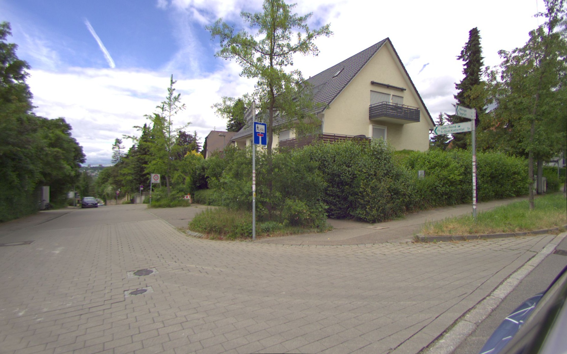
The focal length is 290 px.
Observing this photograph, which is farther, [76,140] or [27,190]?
[76,140]

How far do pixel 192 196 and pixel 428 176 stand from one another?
1168 inches

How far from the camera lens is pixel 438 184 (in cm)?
1284

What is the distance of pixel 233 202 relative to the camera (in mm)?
9213

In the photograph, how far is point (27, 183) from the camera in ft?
62.7

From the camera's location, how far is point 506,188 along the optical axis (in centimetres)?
1721

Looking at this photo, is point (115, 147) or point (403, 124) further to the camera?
point (115, 147)

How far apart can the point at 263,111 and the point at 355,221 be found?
507cm

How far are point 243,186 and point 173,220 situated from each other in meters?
5.71

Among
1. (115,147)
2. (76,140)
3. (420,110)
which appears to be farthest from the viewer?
(115,147)

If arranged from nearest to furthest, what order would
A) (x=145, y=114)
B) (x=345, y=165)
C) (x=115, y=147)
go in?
(x=345, y=165)
(x=145, y=114)
(x=115, y=147)

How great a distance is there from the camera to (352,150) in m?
11.6

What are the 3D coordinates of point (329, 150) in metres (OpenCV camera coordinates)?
(2.22, -0.99, 13.14)

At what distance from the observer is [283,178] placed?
398 inches

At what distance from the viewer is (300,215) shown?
8772mm

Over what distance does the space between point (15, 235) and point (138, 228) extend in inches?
172

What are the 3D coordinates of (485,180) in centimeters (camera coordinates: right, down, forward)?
(1092, 36, 1551)

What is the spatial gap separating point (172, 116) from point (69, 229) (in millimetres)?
20589

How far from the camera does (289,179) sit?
962 centimetres

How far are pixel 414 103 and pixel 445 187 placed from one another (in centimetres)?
1543

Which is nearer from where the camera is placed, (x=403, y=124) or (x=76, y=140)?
(x=403, y=124)

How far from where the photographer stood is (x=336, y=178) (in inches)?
466

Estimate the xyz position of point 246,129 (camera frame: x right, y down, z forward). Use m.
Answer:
(-1.13, -1.44, 9.98)
